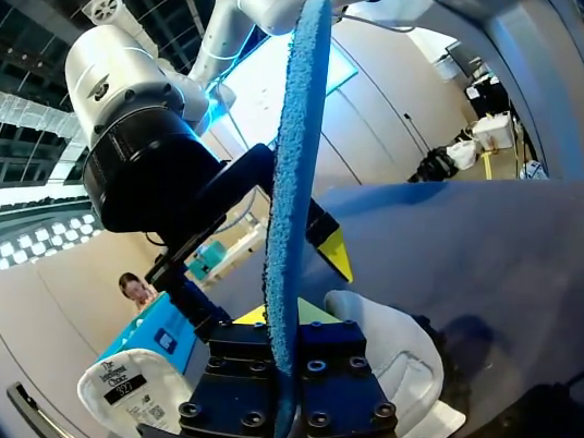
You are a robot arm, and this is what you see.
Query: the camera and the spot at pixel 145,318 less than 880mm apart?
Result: Yes
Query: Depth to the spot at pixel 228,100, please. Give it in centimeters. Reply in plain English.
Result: Along the camera's viewing axis, the spot at pixel 228,100 is 57.0cm out.
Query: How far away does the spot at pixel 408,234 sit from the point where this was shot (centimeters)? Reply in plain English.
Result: From the viewpoint of this photo, the spot at pixel 408,234 is 31.3cm away.
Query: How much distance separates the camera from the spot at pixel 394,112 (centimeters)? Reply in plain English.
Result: The camera sees the spot at pixel 394,112 at a depth of 201.4cm.
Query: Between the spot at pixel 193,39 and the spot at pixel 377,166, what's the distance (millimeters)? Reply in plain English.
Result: A string stretched from the spot at pixel 193,39 to the spot at pixel 377,166 would measure 5069mm.
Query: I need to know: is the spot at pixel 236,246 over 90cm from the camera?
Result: Yes
